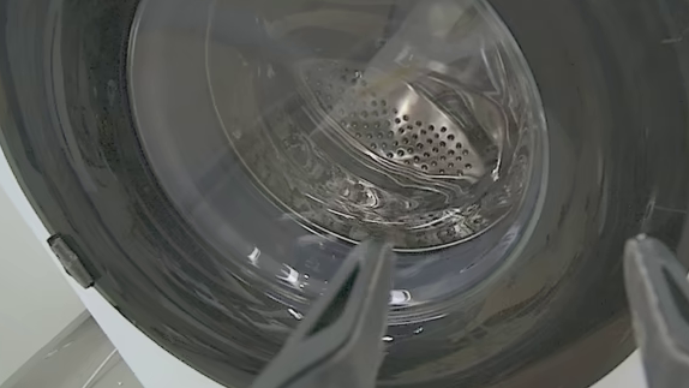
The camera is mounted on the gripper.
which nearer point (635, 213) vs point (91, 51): point (635, 213)
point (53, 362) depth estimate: 141.7 cm
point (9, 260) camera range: 134.5 cm
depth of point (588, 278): 37.1 cm
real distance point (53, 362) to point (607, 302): 133.5 cm
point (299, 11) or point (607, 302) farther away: point (299, 11)
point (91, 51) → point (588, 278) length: 36.5 cm
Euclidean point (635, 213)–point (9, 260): 130.6 cm
